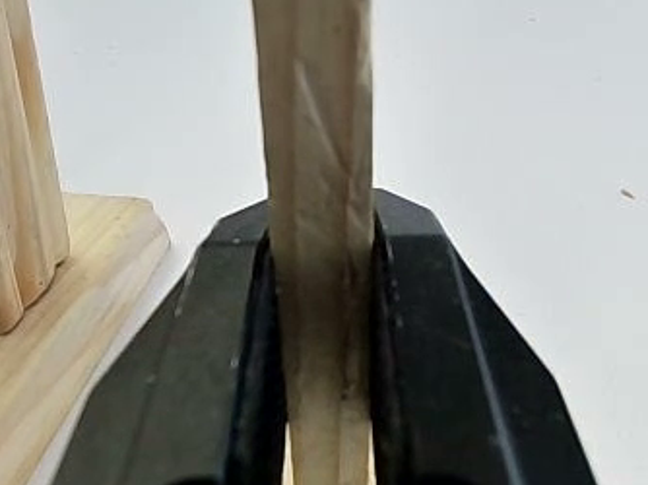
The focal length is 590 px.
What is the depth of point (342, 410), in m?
0.082
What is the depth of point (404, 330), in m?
0.062
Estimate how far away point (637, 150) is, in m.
0.254
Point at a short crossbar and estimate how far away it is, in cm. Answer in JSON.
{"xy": [317, 167], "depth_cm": 6.7}
